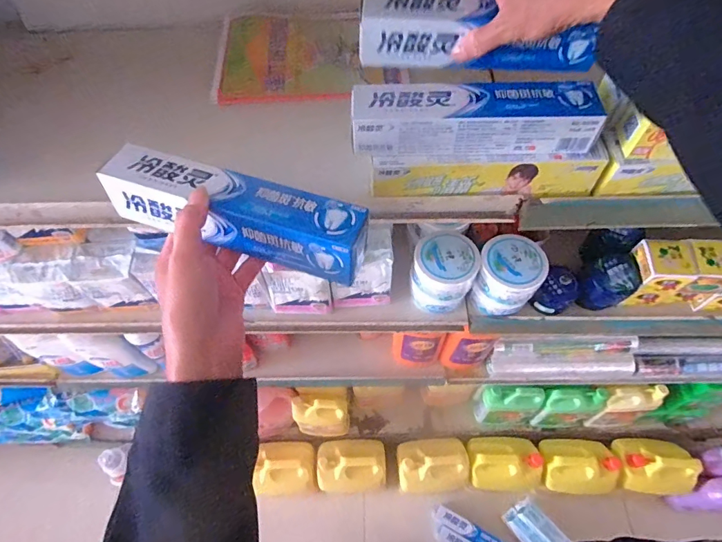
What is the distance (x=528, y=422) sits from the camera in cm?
122.7

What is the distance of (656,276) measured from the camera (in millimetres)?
611

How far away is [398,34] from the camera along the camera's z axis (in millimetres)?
403

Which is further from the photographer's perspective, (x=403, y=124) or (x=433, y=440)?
(x=433, y=440)

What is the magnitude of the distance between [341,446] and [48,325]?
0.77 m

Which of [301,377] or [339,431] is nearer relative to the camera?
[301,377]

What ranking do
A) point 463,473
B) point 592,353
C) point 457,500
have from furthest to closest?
point 457,500 > point 463,473 > point 592,353

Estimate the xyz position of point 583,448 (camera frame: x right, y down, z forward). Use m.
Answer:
(0.594, 0.473, 1.141)

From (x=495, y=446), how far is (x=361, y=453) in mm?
373

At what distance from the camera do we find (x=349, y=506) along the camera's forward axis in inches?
52.79

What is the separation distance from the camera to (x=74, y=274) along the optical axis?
62.9cm

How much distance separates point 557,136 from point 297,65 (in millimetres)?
352

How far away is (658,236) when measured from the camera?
0.63 m

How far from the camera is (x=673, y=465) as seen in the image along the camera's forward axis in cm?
111.1

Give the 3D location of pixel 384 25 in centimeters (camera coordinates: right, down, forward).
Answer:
(2.2, -22.9, 39.8)

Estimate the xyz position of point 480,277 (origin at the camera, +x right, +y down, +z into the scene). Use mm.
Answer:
(180, 10, 645)

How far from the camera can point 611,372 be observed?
919 millimetres

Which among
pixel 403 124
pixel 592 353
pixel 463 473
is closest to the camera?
pixel 403 124

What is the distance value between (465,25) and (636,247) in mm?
448

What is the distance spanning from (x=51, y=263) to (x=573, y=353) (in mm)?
959

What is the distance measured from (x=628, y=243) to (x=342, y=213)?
1.779ft

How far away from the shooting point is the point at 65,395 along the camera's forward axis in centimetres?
113.9
